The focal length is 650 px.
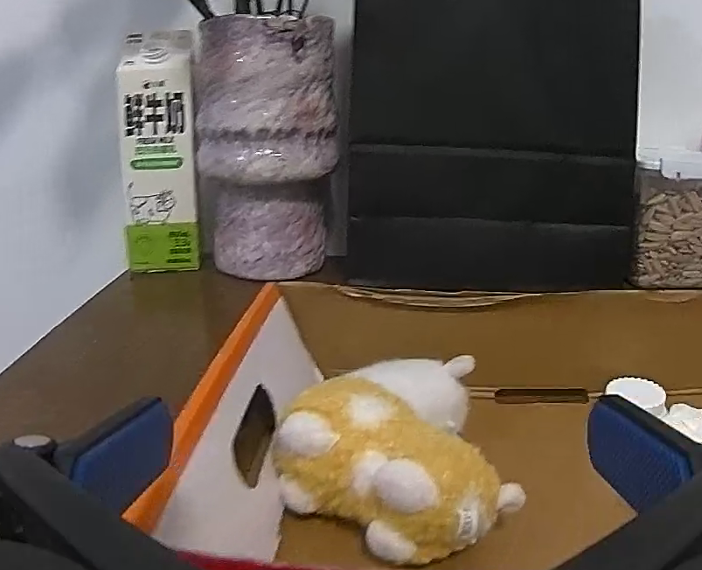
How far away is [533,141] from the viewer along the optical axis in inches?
21.65

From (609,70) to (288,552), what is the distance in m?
0.468

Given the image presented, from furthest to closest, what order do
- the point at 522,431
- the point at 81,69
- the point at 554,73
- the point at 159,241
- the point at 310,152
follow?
the point at 81,69
the point at 159,241
the point at 310,152
the point at 554,73
the point at 522,431

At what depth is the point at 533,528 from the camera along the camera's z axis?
281 millimetres

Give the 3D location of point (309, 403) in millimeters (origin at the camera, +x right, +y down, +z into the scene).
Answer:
(-18, 51, 280)

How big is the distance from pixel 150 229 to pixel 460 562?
0.474 meters

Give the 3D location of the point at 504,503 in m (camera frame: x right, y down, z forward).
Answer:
(0.063, 0.093, 0.259)

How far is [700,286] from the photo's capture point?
586 millimetres

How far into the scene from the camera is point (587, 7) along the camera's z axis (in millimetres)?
504

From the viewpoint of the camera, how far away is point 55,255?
30.30 inches

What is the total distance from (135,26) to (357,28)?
288 millimetres

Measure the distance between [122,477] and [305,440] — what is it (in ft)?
0.493

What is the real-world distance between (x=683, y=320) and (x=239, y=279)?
1.326 ft

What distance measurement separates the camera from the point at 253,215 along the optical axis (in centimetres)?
60.1

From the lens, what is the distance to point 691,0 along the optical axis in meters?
0.586

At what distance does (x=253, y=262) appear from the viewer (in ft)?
2.020

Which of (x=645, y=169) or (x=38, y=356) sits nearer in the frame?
(x=38, y=356)

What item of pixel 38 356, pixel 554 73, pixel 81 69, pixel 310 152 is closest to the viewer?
pixel 38 356

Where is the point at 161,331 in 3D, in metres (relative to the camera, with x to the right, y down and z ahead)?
(-0.151, 0.038, 0.507)

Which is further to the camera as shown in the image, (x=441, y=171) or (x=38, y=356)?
(x=441, y=171)

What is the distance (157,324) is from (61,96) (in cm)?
36.3

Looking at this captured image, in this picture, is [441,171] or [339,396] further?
[441,171]

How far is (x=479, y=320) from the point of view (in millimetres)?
386
